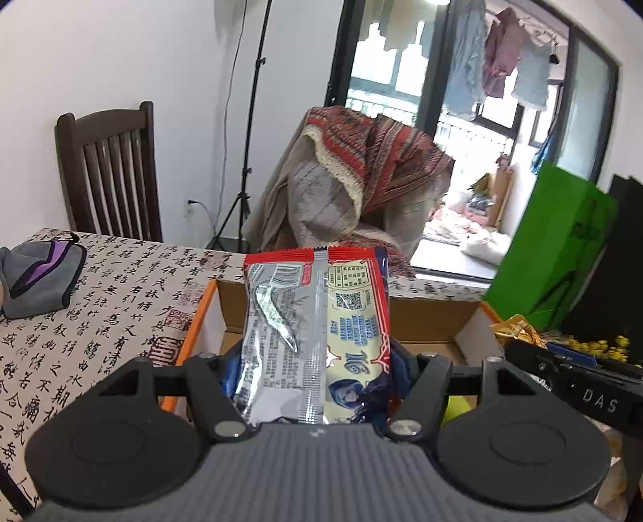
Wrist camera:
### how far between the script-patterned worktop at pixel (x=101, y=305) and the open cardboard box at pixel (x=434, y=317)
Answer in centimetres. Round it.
43 cm

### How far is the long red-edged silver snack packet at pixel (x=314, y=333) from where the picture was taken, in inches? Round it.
5 in

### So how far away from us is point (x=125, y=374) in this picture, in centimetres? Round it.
8 cm

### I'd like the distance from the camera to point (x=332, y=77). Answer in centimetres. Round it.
146 cm

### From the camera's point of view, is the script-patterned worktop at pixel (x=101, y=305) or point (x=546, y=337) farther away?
point (x=546, y=337)

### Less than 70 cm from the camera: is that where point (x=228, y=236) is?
no

